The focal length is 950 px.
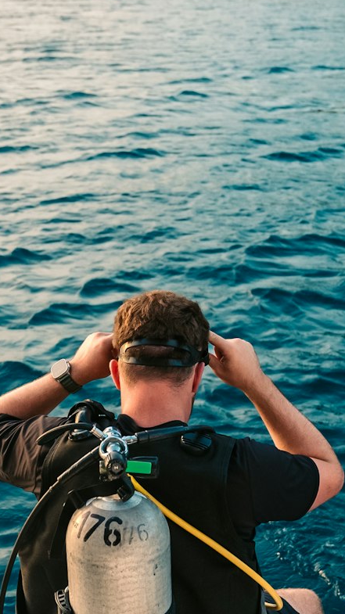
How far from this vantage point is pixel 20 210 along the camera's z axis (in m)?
13.9

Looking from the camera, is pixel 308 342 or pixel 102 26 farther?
pixel 102 26

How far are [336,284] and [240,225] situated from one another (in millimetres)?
2594

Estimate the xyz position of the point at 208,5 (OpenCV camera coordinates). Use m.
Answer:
(1.67, -13.96, 44.74)

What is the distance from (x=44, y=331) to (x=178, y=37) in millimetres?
25628

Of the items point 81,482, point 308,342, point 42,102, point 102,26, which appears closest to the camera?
point 81,482

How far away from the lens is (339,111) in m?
20.2

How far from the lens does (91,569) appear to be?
2.59 m

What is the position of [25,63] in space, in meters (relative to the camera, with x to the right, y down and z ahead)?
(-4.36, -7.20, 28.52)

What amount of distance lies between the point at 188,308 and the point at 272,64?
80.3ft

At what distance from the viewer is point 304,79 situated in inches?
947

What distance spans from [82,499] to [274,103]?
1920cm

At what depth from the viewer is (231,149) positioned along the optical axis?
17.1 m

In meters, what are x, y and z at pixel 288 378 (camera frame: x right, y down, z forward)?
(1.05, 0.64, 8.58)

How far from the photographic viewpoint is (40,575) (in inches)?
124

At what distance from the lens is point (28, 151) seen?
1741 cm

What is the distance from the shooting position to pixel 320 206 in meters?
13.7

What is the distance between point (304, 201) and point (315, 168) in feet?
6.38

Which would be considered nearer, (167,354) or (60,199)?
(167,354)

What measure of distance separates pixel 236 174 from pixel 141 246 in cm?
390

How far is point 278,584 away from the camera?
581cm

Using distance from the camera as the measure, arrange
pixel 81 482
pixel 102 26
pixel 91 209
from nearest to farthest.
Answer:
pixel 81 482
pixel 91 209
pixel 102 26

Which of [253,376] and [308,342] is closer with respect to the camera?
[253,376]
